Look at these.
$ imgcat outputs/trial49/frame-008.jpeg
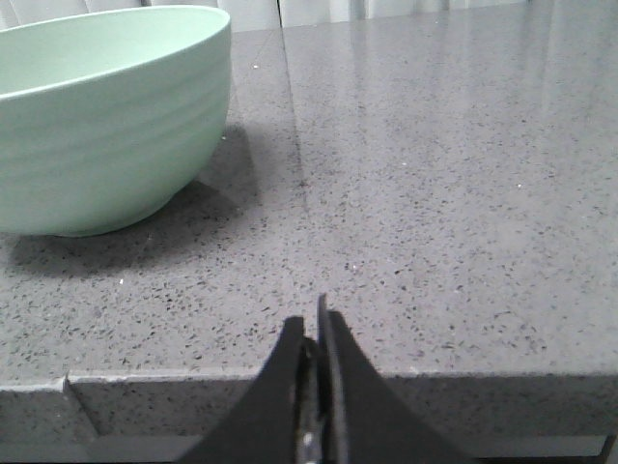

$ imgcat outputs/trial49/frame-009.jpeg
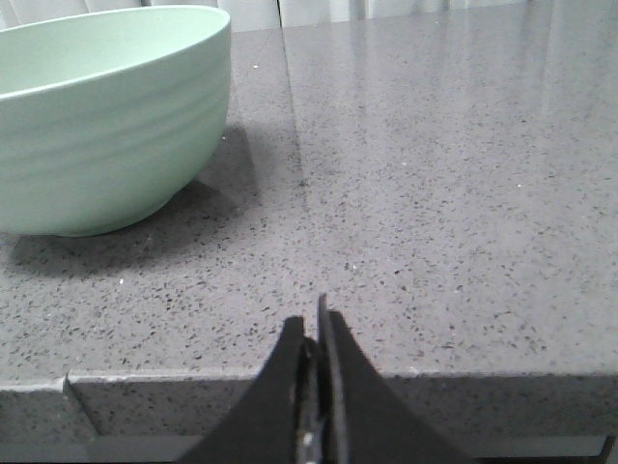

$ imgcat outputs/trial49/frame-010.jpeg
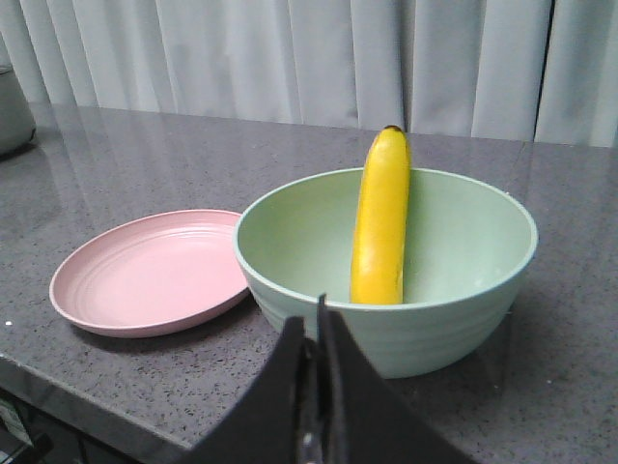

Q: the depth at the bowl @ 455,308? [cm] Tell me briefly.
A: Measured from the camera, the bowl @ 455,308 is 24.3 centimeters away.
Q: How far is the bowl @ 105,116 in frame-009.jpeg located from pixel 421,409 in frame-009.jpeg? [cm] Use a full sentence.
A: Measured point to point, the bowl @ 105,116 in frame-009.jpeg and pixel 421,409 in frame-009.jpeg are 17.1 centimeters apart.
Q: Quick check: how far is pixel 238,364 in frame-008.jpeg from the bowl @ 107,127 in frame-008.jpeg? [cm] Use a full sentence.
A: A straight line from pixel 238,364 in frame-008.jpeg to the bowl @ 107,127 in frame-008.jpeg would be 11.2 centimeters long.
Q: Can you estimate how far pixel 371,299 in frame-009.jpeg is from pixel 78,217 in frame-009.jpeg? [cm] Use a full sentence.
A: Measured point to point, pixel 78,217 in frame-009.jpeg and pixel 371,299 in frame-009.jpeg are 14.5 centimeters apart.
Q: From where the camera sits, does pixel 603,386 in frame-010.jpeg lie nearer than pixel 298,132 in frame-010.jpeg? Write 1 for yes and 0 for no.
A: 1
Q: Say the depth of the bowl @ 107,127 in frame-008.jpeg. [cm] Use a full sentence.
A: The distance between the lens and the bowl @ 107,127 in frame-008.jpeg is 20.1 centimeters.
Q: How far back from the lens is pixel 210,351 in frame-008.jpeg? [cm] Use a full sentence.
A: The estimated depth of pixel 210,351 in frame-008.jpeg from the camera is 19.3 centimeters.
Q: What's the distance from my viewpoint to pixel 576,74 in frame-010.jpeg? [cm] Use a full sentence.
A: Pixel 576,74 in frame-010.jpeg appears at a camera distance of 65.8 centimeters.
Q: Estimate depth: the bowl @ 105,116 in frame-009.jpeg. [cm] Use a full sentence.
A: The bowl @ 105,116 in frame-009.jpeg appears at a camera distance of 19.8 centimeters.
